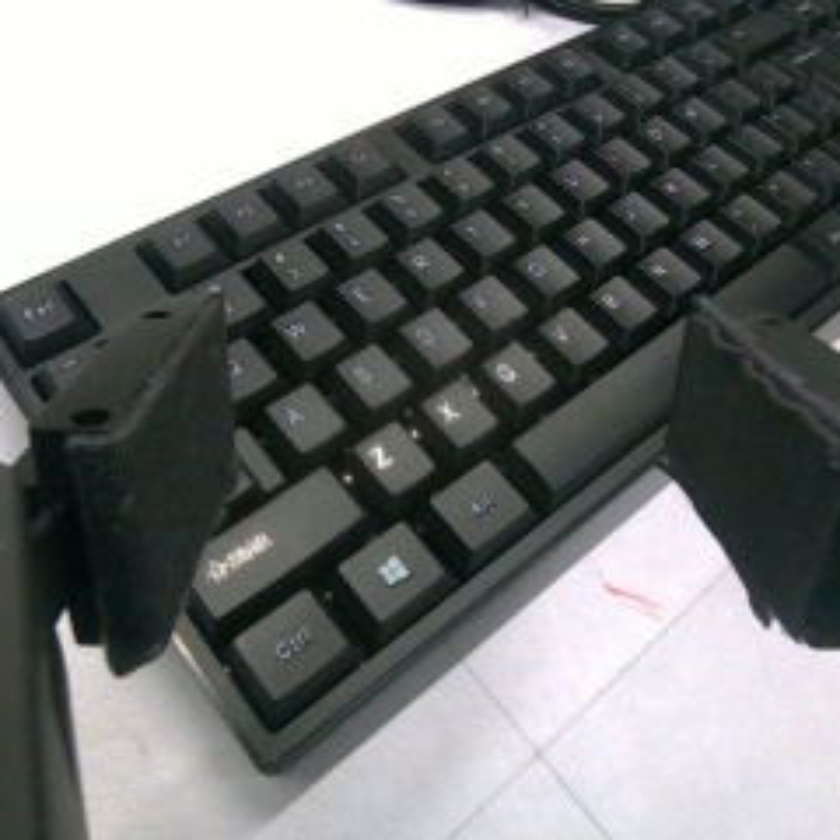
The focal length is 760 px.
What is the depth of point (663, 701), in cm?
15.7
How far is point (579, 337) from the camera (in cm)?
18.5
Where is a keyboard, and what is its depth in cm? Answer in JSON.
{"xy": [733, 148], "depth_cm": 23.2}
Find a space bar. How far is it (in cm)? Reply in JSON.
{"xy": [586, 435], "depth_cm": 17.2}
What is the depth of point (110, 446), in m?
0.075
